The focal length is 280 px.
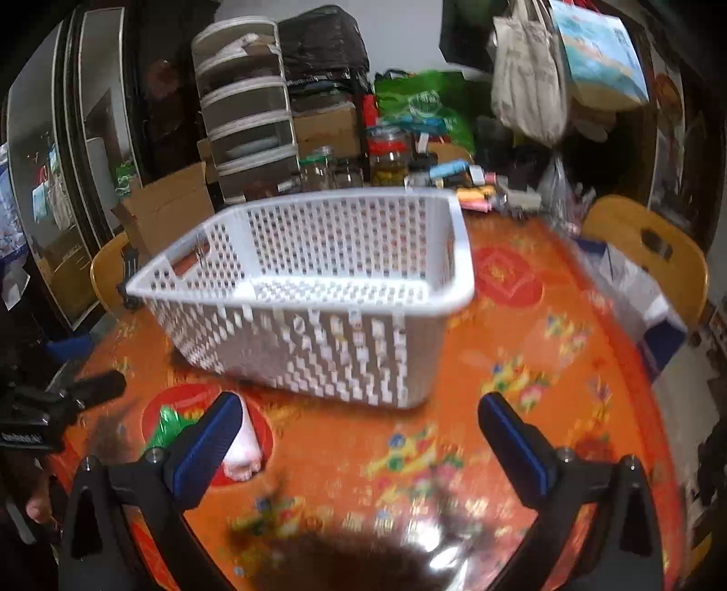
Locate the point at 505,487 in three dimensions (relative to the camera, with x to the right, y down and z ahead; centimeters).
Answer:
(10.8, 13.0, 15.6)

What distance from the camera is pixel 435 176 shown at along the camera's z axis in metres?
0.596

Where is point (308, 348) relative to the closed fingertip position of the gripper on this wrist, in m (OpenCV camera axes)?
(-0.034, -0.014, 0.046)

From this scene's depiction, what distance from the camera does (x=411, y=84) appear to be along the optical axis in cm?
80.8

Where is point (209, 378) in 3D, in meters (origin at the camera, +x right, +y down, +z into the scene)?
(-0.170, 0.075, 0.276)

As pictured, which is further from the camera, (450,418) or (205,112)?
(205,112)

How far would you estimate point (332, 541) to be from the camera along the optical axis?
0.145 metres

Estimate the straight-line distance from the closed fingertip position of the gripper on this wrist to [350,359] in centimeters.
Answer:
4.7

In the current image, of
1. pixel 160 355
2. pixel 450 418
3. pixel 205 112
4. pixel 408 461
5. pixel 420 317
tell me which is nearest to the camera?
pixel 420 317

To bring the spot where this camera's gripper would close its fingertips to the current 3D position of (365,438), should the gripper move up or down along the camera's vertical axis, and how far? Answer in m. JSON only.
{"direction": "down", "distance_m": 0.066}

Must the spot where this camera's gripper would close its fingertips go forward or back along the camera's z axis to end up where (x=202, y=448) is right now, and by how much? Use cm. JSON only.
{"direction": "back", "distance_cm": 5.7}

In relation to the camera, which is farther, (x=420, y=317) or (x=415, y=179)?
(x=415, y=179)

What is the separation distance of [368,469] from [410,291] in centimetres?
21.3

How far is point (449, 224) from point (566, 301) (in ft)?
0.702

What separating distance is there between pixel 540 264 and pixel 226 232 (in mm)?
474

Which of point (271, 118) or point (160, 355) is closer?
point (160, 355)

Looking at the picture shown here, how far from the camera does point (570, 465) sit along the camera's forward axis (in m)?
0.054

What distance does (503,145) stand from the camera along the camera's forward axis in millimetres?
881

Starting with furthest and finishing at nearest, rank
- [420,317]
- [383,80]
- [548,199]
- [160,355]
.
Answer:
[383,80]
[548,199]
[160,355]
[420,317]

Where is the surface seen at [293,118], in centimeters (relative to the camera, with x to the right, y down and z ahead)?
(-25.7, -75.1, 87.5)

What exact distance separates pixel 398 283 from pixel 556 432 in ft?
0.823

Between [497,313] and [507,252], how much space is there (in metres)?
0.169

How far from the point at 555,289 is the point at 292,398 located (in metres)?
0.363

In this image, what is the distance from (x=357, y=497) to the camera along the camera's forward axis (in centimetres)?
17.1

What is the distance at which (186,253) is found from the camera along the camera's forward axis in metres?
0.284

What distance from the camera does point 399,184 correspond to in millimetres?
595

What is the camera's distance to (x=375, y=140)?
56.7 cm
